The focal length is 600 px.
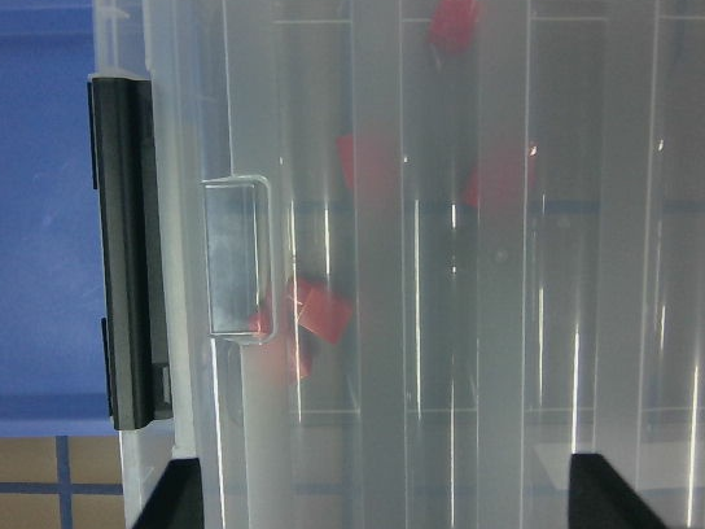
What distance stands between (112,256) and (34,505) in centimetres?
32.9

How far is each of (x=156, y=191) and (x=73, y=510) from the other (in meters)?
0.347

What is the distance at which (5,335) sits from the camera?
475 mm

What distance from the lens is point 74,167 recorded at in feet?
1.495

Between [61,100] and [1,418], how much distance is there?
0.252m

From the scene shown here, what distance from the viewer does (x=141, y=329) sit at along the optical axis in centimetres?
30.2

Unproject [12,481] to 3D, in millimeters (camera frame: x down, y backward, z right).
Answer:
(182, -498, -285)

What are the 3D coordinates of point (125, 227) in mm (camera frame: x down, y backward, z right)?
(-18, -292, -112)

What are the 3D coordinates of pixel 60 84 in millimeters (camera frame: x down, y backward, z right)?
(-136, -446, -221)

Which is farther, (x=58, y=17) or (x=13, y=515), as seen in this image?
(x=13, y=515)

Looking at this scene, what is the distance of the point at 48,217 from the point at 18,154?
5.2cm

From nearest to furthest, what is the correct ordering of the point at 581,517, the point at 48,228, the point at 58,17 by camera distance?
the point at 581,517, the point at 58,17, the point at 48,228

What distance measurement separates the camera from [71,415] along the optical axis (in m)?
0.468

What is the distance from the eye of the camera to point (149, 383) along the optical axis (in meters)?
0.309

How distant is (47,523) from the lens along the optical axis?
504 millimetres

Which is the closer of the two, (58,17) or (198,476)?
(198,476)

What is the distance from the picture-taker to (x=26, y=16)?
41.9 cm

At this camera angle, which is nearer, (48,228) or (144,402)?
(144,402)

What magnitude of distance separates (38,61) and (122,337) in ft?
0.874

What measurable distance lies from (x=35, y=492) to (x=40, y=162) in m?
0.274

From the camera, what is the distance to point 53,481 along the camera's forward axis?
498mm

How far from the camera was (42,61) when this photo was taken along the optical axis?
0.443 meters

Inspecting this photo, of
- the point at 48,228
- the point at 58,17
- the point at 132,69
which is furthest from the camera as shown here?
the point at 48,228
